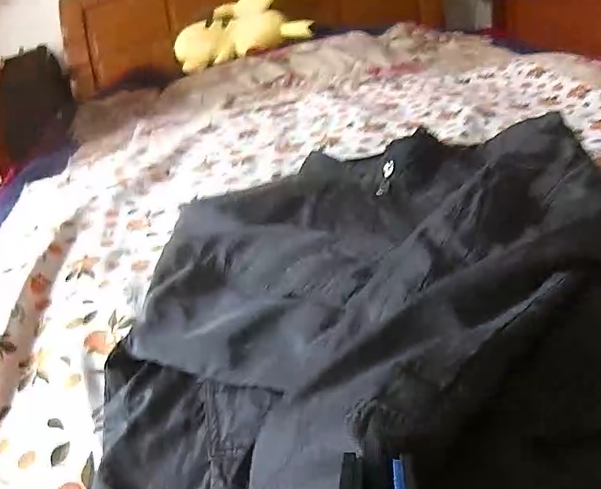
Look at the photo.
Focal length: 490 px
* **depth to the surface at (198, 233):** 48.2 centimeters
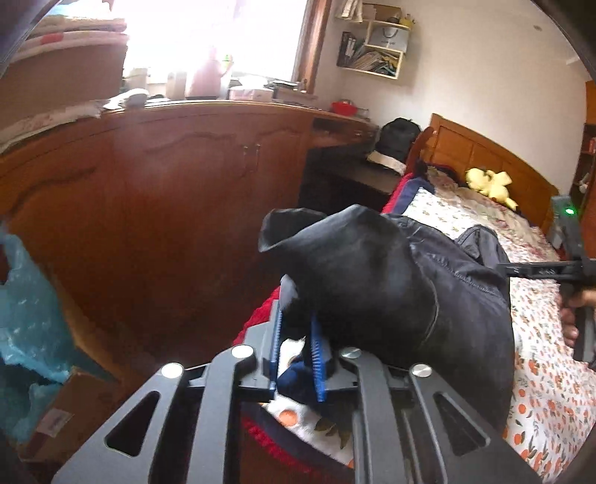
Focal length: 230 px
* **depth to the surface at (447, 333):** 9.3 centimeters
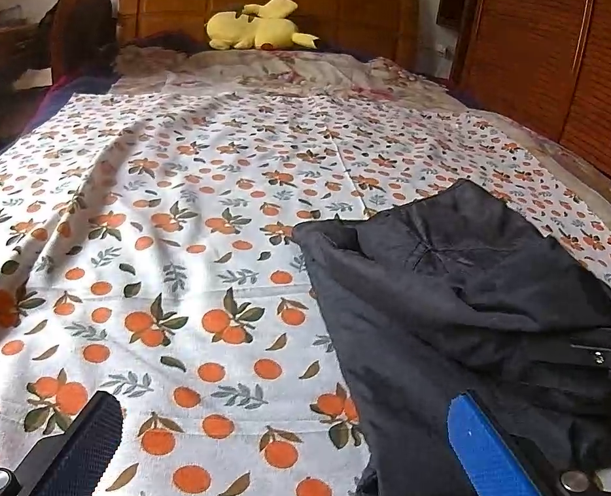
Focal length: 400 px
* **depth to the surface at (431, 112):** 119.5 centimeters
